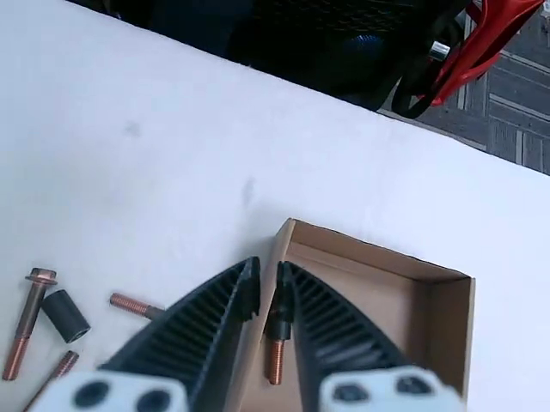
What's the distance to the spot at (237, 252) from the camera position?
Around 30.6 centimeters.

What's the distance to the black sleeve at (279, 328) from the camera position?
Around 28.4 centimeters.

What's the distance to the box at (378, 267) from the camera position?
Around 32.1 centimeters.

